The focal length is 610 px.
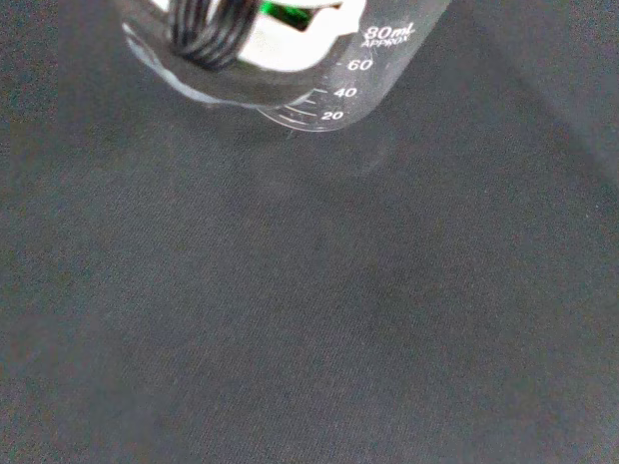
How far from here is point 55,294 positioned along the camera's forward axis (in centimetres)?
16.3

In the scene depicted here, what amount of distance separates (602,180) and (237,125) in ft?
0.45

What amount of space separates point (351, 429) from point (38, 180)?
0.367 feet

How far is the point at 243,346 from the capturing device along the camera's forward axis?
0.17 metres

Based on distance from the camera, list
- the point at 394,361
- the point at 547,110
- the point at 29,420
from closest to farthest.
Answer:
the point at 29,420 < the point at 394,361 < the point at 547,110

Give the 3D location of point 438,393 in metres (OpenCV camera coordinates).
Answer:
(0.037, 0.047, 0.177)

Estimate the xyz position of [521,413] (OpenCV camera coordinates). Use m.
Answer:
(0.063, 0.054, 0.181)

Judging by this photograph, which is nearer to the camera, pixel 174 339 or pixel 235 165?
pixel 174 339

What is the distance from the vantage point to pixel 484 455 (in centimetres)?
17.3

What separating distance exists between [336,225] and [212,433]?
7.2 cm

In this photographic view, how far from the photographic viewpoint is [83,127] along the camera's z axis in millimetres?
185

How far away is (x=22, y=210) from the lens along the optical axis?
170mm

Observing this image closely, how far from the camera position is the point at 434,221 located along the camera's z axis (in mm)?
202

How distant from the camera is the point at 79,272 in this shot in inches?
6.55

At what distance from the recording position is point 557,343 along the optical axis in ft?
0.64

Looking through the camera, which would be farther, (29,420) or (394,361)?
(394,361)

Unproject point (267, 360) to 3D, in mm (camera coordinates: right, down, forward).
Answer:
(-12, 36, 169)

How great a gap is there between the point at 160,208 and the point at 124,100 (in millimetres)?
39

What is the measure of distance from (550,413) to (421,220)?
0.07 meters

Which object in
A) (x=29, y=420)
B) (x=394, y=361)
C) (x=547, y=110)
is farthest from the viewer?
(x=547, y=110)

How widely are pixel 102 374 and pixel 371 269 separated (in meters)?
0.08

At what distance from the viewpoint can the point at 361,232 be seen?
0.633 feet

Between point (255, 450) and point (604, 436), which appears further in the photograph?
point (604, 436)
